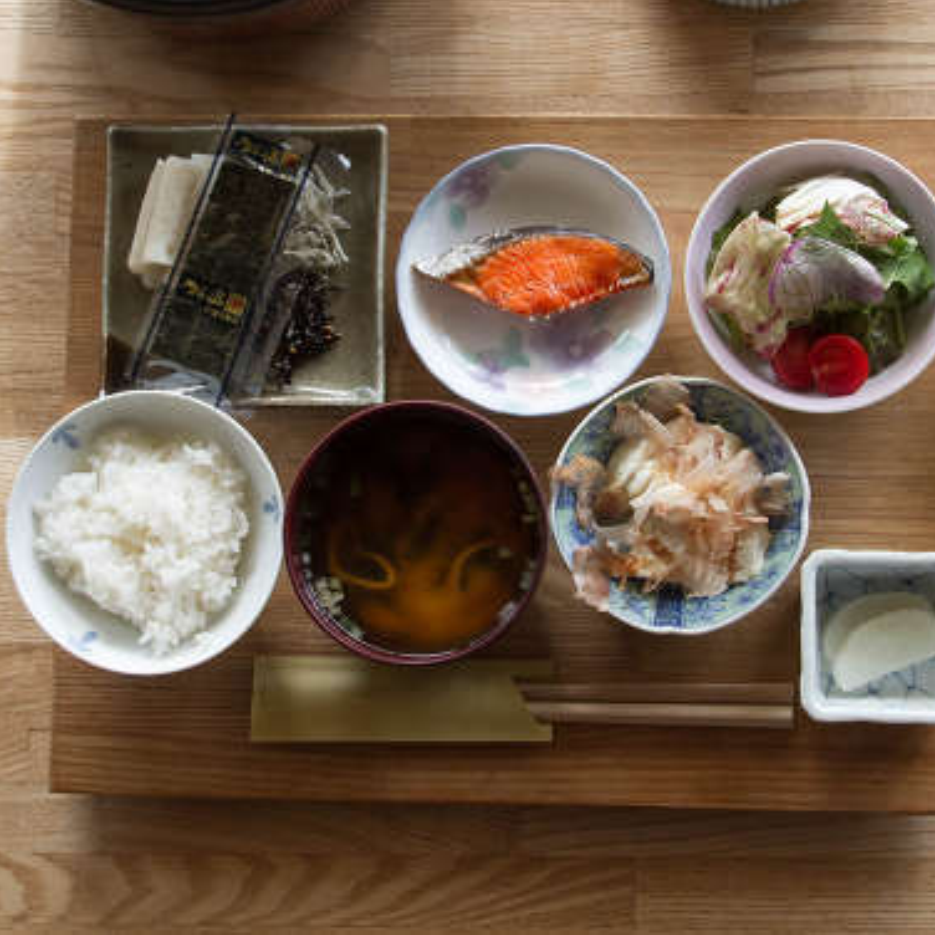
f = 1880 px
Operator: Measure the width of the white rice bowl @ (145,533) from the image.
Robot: 120mm.
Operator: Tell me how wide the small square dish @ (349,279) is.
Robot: 130mm.
